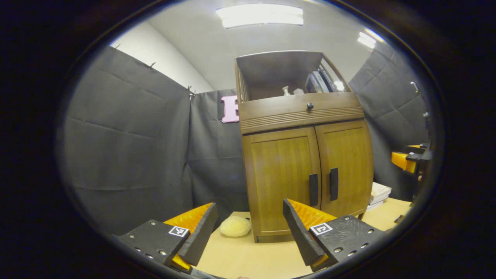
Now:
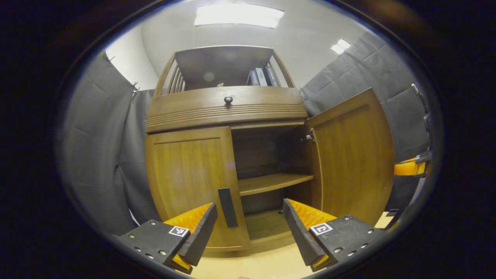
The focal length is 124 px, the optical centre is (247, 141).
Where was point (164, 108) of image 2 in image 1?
[253, 113]
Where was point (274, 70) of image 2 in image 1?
[329, 73]
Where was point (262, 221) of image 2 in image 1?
hidden
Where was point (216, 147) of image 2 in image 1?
[304, 143]
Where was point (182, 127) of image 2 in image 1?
[274, 129]
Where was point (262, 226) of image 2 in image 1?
hidden
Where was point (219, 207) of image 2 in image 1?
[304, 194]
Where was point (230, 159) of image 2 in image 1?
[316, 154]
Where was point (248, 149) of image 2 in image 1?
hidden
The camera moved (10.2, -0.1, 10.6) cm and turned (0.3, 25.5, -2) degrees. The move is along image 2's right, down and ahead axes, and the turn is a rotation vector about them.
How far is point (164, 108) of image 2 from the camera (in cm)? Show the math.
In image 1: (253, 113)
Lens distortion: too large to triangulate
Depth ≈ 35.4 cm
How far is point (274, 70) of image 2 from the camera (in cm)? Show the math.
In image 1: (329, 73)
Lens distortion: too large to triangulate
Depth ≈ 68.1 cm
